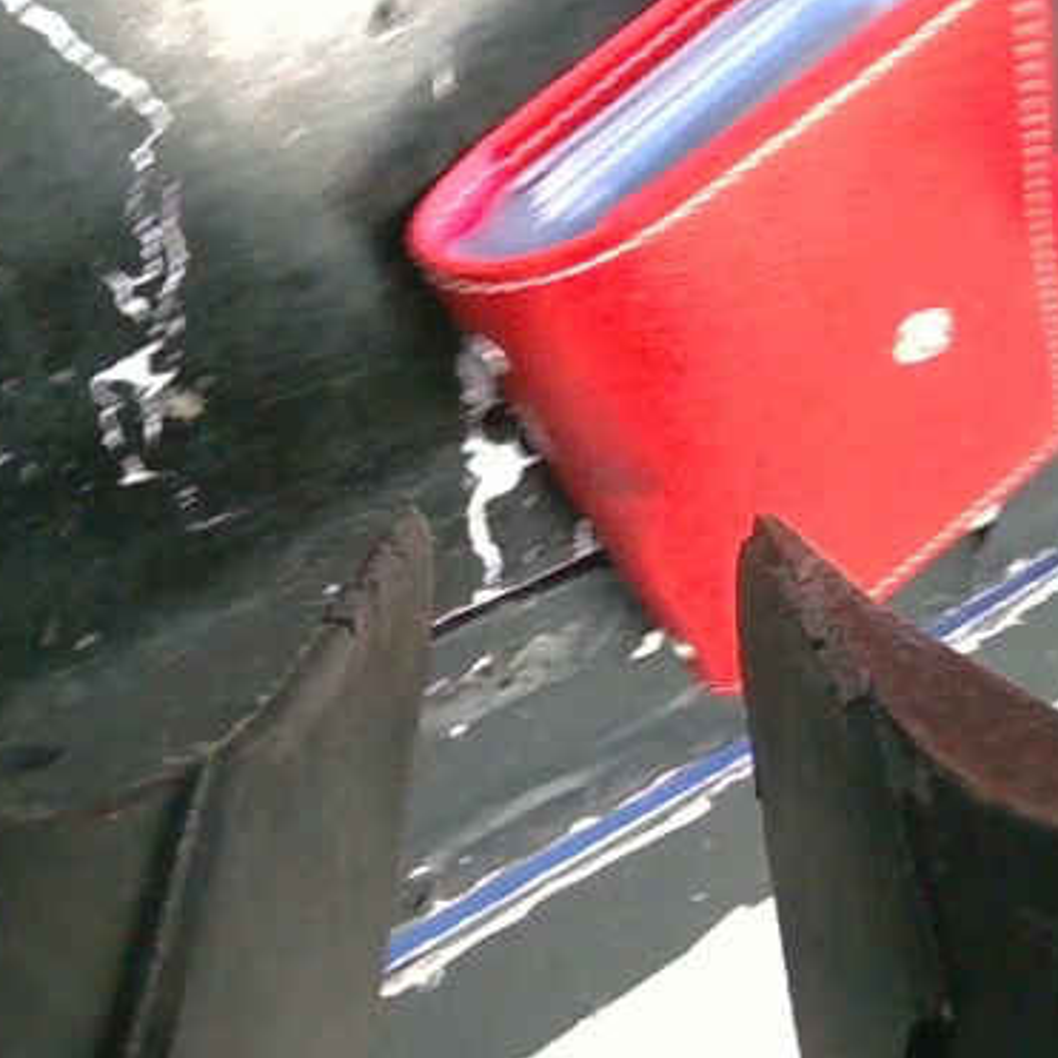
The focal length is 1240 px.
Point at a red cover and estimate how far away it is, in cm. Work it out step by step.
Location: (791, 346)
Opposite edges: (548, 461), (1054, 90)
Apparent size = sqrt((1054 - 548)**2 + (461 - 90)**2) = 627 px
Real size ~ 7.9 cm
Distance from the camera = focal length * real size / apparent size = 1240 * 7.9 / 627 = 15.6 cm
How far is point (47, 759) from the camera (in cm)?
7.6
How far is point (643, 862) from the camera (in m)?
0.24
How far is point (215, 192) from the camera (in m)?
0.13
